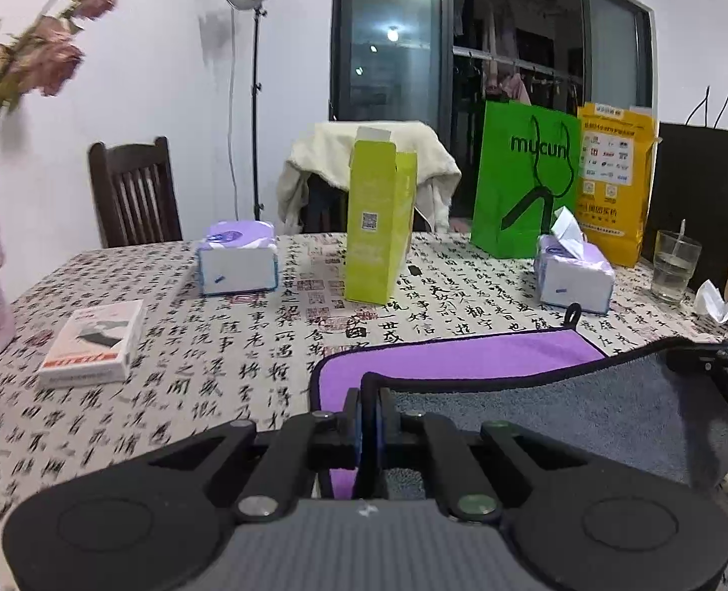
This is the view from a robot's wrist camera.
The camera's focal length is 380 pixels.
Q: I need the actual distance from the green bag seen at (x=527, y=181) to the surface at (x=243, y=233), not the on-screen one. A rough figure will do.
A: ~46 cm
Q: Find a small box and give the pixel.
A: (x=96, y=344)
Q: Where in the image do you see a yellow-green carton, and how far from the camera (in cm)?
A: (x=379, y=221), 39 cm
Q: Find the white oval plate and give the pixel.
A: I can't answer that: there isn't a white oval plate in the photo.
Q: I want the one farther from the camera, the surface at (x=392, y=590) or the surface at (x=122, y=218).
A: the surface at (x=122, y=218)
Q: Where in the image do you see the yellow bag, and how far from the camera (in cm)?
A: (x=614, y=181), 57 cm
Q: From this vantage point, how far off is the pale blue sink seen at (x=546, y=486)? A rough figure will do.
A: I can't find the pale blue sink in this picture.
